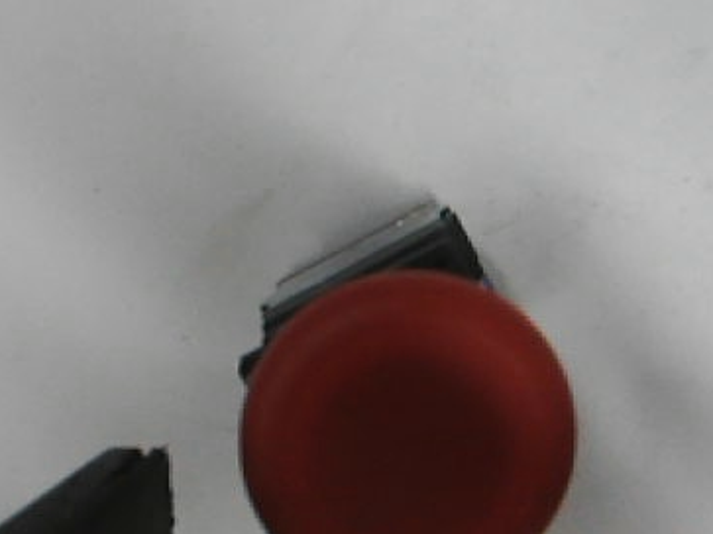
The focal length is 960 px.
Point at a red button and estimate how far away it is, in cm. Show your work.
Pixel: (405, 442)
Edges: (257, 511), (556, 362)
Size in the image = sqrt((556 - 257)^2 + (511 - 362)^2) = 334 px
Physical size ≈ 3.8 cm
Depth = focal length * physical size / size in the image = 960 * 3.8 / 334 = 10.9 cm
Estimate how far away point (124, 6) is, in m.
0.169
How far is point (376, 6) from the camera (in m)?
0.173
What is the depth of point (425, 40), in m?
0.175
